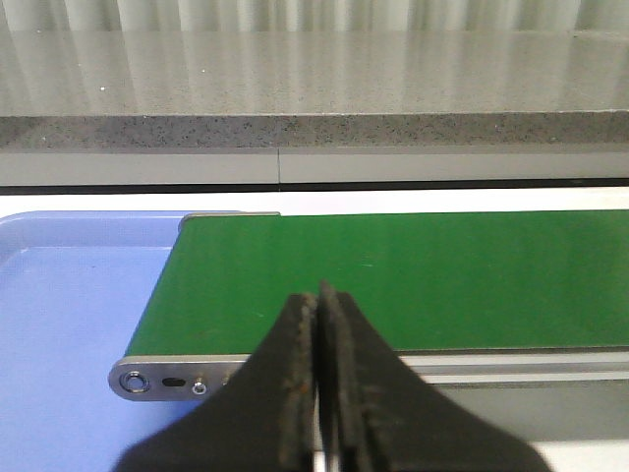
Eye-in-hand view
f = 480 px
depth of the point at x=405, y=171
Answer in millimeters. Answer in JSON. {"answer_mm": 581}
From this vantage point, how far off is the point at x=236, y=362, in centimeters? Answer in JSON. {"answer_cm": 25.5}
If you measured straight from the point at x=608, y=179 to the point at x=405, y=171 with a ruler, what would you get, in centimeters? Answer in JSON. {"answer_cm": 24.7}
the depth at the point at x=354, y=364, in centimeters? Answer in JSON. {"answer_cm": 7.9}
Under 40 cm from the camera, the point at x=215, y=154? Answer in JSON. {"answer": false}
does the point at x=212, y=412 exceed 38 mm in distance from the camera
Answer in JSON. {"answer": true}
